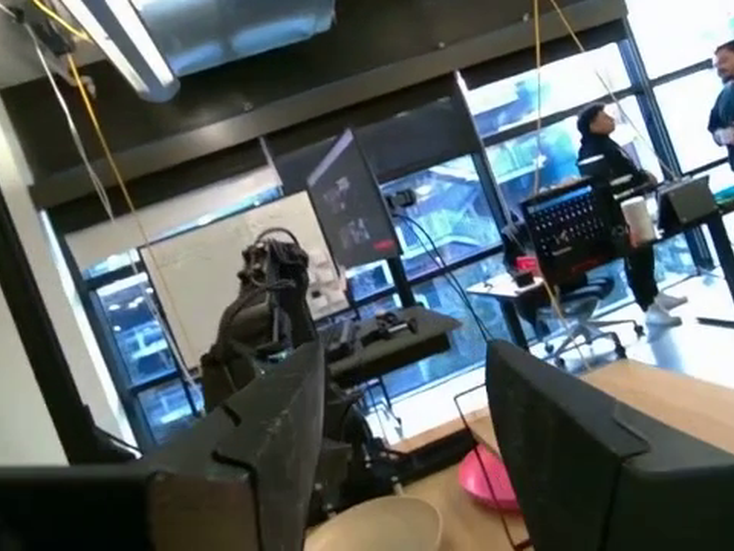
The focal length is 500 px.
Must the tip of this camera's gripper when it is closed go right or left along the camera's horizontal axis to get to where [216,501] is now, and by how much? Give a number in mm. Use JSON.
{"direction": "left", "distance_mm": 24}

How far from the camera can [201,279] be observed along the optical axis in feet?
10.524

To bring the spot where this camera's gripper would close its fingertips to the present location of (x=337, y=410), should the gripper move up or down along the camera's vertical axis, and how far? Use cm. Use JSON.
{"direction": "down", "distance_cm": 18.5}

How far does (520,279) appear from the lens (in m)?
2.737

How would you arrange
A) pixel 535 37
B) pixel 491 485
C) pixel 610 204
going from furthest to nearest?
pixel 535 37 > pixel 610 204 > pixel 491 485

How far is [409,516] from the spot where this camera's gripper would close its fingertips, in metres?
0.652

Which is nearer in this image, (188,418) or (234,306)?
(234,306)

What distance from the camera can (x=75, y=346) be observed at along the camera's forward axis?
3.155 meters

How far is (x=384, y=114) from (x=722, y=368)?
2602 millimetres

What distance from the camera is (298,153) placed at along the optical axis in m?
3.537

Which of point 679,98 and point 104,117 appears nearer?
point 104,117

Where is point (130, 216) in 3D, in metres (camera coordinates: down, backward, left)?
(-0.403, -3.376, 1.618)

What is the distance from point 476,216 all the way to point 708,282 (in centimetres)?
176.6

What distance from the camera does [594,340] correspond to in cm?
333.8

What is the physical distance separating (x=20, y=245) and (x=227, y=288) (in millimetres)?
2583

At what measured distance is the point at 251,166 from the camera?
11.456 feet

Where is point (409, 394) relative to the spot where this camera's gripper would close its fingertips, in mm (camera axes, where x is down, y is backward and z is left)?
(816, -3403, -286)

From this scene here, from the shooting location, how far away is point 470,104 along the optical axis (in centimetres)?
372.2

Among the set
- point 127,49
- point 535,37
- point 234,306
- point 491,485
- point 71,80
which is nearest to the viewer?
point 234,306

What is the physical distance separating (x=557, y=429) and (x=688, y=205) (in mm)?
3131

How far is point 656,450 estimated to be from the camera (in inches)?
2.44

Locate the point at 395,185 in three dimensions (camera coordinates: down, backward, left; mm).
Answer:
(-654, -3647, -206)

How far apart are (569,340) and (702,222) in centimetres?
104.6

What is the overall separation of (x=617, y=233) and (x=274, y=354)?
2466 millimetres

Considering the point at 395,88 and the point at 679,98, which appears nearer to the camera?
the point at 395,88

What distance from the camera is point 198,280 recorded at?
3205 mm

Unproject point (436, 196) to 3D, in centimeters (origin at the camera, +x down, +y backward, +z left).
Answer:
(-58.3, -369.7, -51.4)
